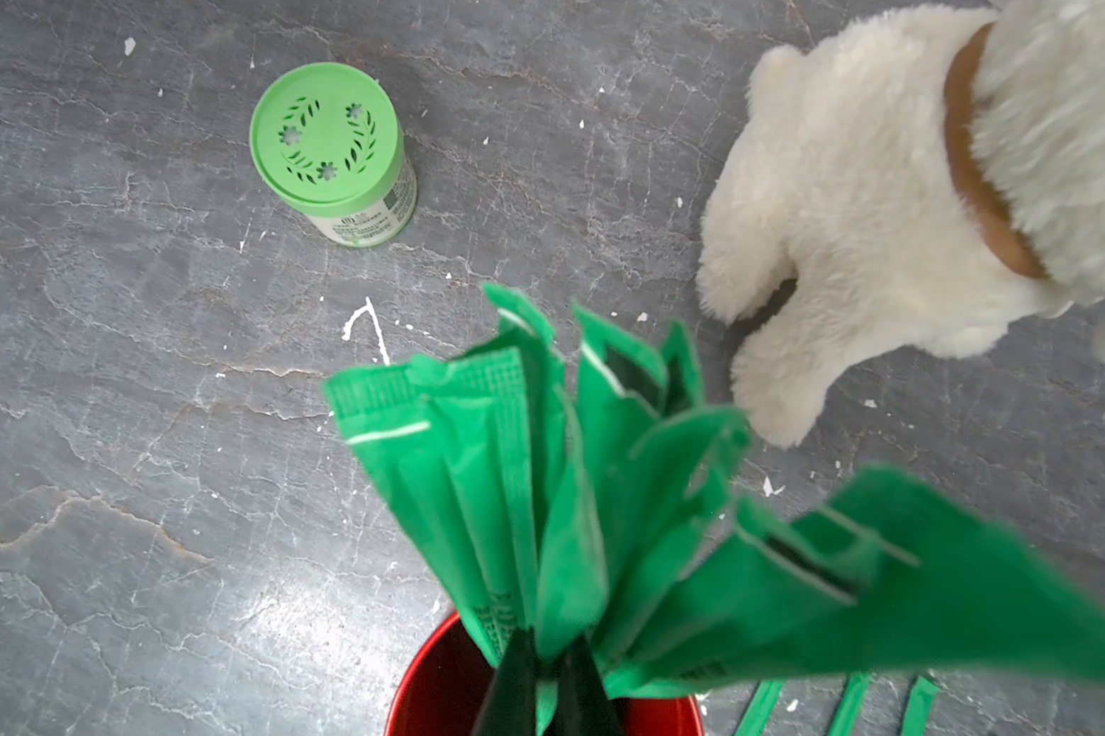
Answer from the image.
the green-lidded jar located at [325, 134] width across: 7 centimetres
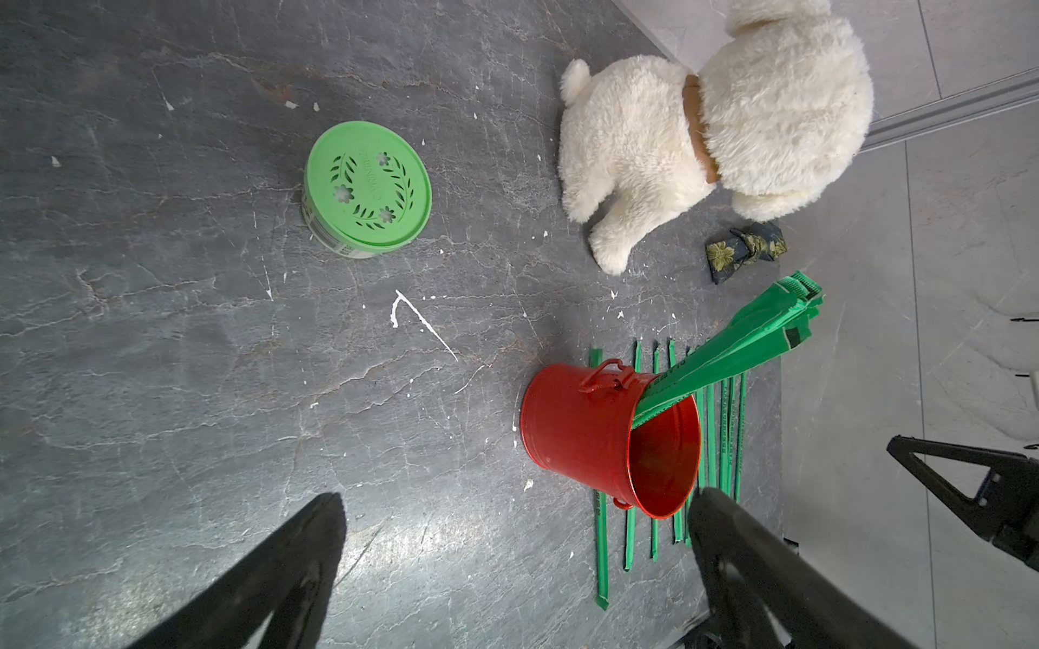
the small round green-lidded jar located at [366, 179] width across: 7 centimetres
